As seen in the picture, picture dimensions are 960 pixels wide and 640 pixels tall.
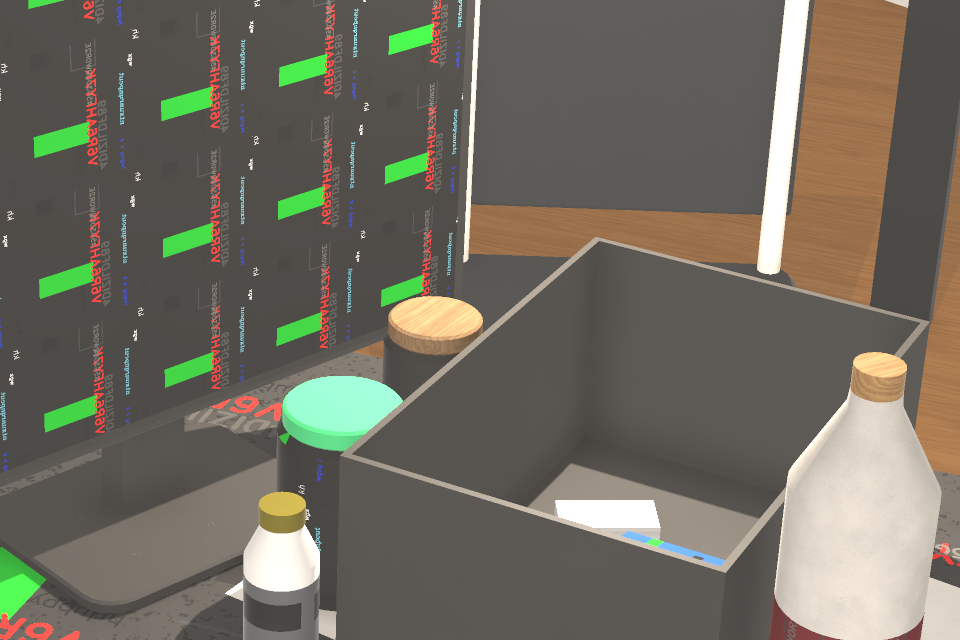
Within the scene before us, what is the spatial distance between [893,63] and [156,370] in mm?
3466

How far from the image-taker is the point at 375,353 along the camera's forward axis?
3832mm

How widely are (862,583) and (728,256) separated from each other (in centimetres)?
278.0

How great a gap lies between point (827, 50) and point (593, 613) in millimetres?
3662

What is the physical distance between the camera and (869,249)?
13.921ft

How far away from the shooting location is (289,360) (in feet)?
6.09

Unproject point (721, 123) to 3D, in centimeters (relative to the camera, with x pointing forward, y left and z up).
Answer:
(300.0, -28.6, 23.3)

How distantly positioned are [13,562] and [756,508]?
21.28 inches

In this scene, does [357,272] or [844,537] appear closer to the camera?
[844,537]

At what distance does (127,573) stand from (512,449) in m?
0.29

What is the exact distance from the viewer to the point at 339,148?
1812mm

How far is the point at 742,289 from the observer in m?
1.84

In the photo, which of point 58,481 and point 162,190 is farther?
point 58,481

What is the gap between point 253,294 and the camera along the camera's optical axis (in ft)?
5.92

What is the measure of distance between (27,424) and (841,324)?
57.7cm

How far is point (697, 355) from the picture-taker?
1880mm

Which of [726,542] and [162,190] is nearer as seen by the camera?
[162,190]

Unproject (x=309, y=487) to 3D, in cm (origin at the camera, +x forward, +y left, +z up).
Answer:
(168.4, 11.3, -11.1)

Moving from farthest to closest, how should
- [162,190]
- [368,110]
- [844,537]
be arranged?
[368,110]
[162,190]
[844,537]

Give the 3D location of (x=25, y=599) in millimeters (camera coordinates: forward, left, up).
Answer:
(1727, 310, -190)

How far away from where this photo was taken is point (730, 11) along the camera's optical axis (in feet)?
9.63

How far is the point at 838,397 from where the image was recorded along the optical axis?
1838mm

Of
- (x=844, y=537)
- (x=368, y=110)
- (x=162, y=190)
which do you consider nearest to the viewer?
(x=844, y=537)
